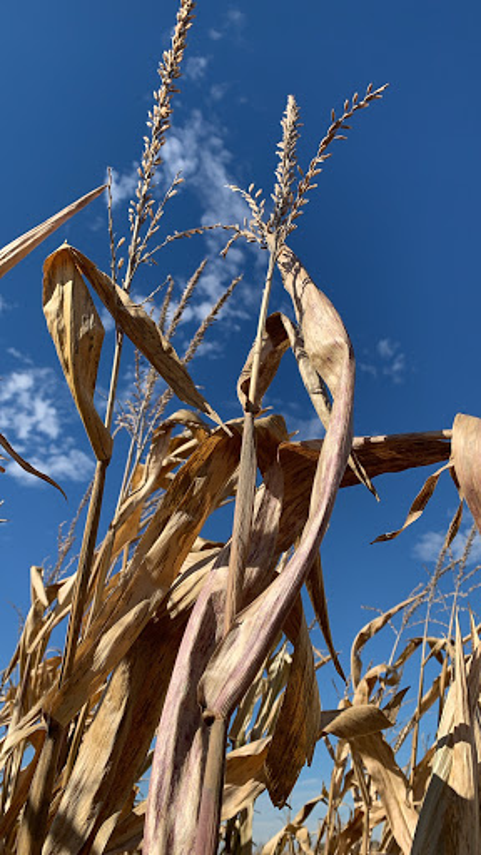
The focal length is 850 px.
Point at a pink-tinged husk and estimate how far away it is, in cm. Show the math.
Location: (323, 500)
Opposite edges: (226, 717), (333, 306)
Apparent span = √((333 - 226)² + (717 - 306)²) = 425 px
Real span ≈ 40.7 cm
Depth = focal length · real span / apparent span = 850 · 40.7 / 425 = 81.4 cm
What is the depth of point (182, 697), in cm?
82.3
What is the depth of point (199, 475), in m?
1.141
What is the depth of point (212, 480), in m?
1.145
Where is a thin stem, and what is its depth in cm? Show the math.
Location: (248, 466)
Opposite edges: (224, 633), (274, 239)
Apparent span = √((274 - 224)² + (633 - 239)²) = 397 px
Real span ≈ 42.2 cm
Depth = focal length · real span / apparent span = 850 · 42.2 / 397 = 90.4 cm
